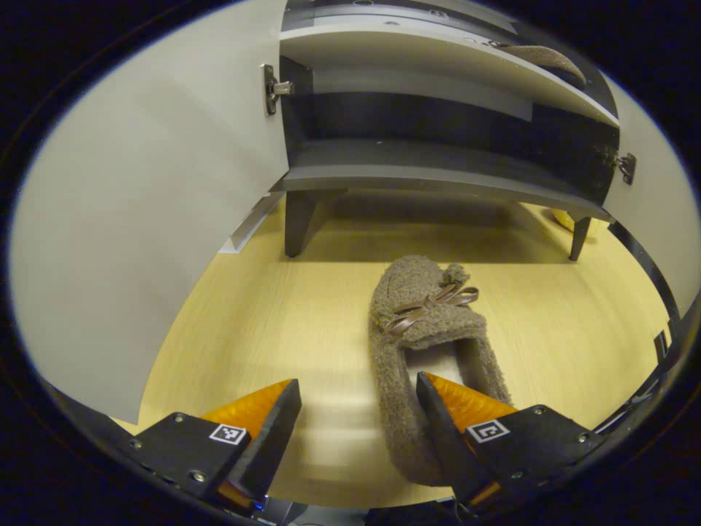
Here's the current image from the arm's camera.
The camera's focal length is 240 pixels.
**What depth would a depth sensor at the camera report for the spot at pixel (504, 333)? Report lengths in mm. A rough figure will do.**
about 192 mm

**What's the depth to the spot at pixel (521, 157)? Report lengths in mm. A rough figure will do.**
about 334 mm

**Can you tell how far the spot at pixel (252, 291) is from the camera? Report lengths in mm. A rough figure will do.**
about 250 mm

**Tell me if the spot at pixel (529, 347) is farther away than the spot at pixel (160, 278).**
yep

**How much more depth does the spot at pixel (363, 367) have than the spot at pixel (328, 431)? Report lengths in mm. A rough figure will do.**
about 46 mm

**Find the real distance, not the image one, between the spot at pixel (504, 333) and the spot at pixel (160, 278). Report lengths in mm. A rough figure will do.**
about 277 mm

